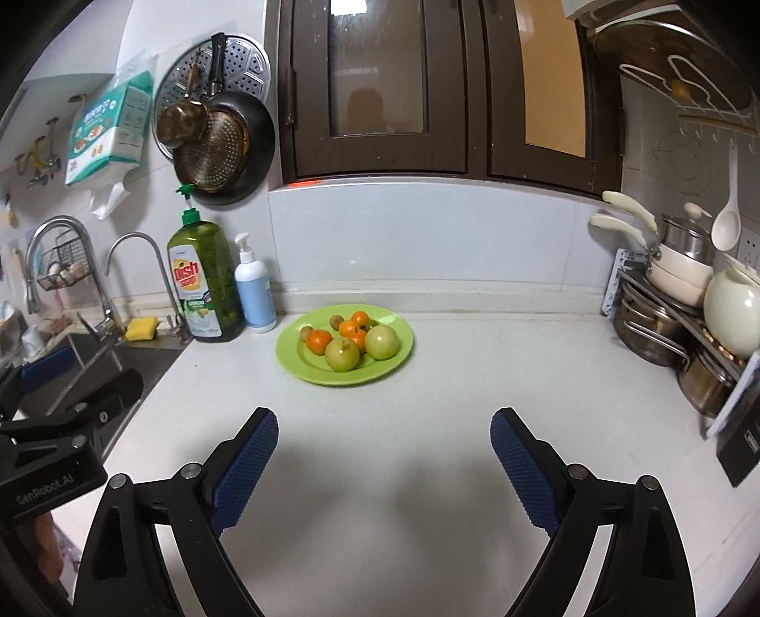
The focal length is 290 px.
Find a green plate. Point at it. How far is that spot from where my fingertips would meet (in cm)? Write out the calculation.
Where the fingertips would meet: pixel (386, 406), depth ≈ 12.9 cm
Green plate: pixel (309, 367), depth ≈ 42.0 cm
Ahead = object depth - fingertip depth = 42.0 - 12.9 = 29.1 cm
Right of the fingertips ≈ -11.0 cm
Down from the fingertips ≈ 2.5 cm
Distance = √(ahead² + right² + down²) = √(29.1² + (-11.0)² + 2.5²) = 31.2 cm
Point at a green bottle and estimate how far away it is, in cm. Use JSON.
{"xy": [202, 264], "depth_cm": 41.3}
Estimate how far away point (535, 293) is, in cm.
54.5
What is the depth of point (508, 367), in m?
0.42
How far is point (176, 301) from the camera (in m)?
0.58
